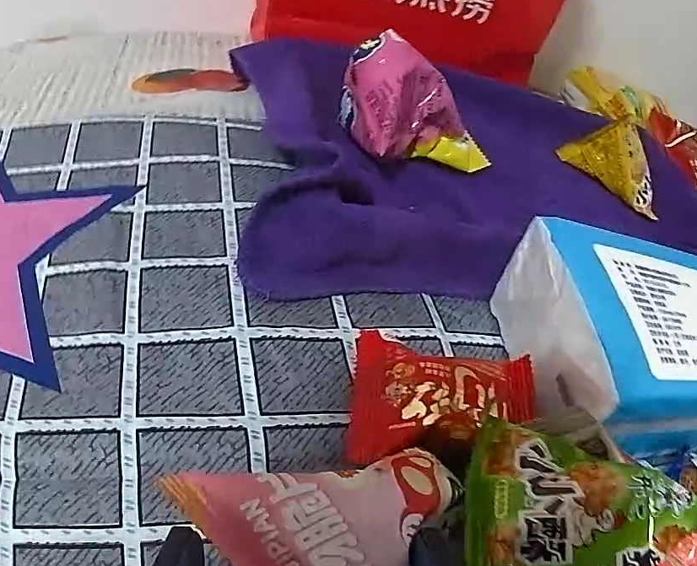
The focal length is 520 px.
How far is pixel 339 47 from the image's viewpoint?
1.137 ft

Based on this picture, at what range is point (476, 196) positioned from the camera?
299 mm

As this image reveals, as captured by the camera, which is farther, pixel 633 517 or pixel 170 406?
pixel 170 406

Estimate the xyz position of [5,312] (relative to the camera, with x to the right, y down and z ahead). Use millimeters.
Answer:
(-136, 5, 175)

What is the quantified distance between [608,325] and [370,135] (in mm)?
156

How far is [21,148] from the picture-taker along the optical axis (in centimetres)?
24.5

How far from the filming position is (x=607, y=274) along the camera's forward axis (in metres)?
0.186

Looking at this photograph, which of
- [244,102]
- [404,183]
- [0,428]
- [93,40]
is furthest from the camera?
[93,40]

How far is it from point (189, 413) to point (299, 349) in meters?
0.050

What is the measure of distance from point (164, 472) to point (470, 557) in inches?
3.80

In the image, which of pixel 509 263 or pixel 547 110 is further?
pixel 547 110

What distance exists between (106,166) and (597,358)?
0.800 feet

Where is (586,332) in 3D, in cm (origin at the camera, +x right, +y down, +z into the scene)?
(8.4, 1.4, 16.9)

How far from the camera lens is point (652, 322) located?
176 mm

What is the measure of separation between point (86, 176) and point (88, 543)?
18.6 centimetres

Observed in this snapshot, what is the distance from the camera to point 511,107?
0.386 m

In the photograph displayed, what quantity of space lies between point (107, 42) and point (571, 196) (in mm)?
387

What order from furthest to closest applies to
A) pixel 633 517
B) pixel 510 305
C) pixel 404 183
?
1. pixel 404 183
2. pixel 510 305
3. pixel 633 517

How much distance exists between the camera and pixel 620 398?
152 mm

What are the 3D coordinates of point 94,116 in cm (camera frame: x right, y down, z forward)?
(-14.6, -10.8, 27.5)

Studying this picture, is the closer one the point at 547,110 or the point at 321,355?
the point at 321,355

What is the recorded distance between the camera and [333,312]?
0.701 feet

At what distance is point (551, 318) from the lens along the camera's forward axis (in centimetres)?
19.1
